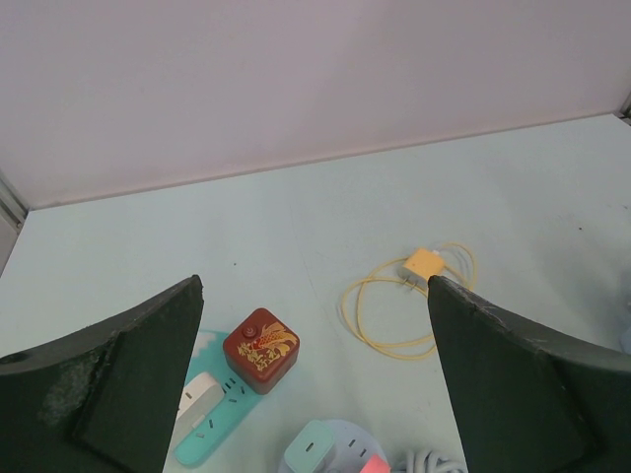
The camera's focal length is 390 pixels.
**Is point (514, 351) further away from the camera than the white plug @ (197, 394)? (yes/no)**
no

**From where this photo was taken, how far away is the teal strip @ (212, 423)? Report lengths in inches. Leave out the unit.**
14.5

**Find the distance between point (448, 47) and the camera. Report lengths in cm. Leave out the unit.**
61.8

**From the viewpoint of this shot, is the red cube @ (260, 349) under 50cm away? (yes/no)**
yes

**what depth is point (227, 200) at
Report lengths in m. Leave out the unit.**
0.635

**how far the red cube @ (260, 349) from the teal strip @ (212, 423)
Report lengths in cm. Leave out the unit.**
9.0

